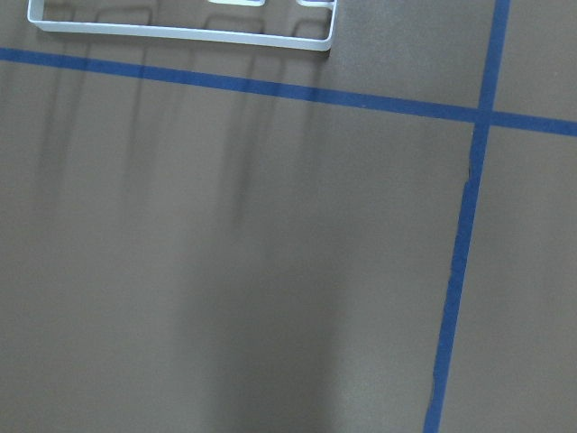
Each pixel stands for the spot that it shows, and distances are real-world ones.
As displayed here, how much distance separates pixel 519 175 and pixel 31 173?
0.36m

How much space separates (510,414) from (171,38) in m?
0.36

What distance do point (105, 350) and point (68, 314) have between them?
0.04 m

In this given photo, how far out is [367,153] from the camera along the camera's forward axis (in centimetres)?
29.3

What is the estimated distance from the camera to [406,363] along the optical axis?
288 millimetres

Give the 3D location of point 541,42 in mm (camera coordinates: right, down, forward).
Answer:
(171, -117, 282)

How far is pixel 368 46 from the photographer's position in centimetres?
29.4

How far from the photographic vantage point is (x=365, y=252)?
0.959 feet

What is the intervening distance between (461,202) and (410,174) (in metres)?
0.04

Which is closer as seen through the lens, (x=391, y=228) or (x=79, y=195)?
(x=391, y=228)

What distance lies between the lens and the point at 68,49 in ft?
1.05

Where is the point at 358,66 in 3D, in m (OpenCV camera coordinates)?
(0.049, -0.105, 0.295)

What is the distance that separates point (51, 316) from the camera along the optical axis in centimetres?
31.8

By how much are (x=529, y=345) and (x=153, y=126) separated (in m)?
0.31

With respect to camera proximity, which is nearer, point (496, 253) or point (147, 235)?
point (496, 253)

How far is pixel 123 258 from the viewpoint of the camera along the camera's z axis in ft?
1.02

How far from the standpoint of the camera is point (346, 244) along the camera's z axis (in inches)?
11.57

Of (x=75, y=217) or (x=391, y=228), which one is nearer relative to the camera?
(x=391, y=228)

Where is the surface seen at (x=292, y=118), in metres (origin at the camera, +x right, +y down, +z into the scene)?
(0.002, -0.069, 0.300)

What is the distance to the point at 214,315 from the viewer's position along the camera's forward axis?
11.95 inches

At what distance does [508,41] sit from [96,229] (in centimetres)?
32.4
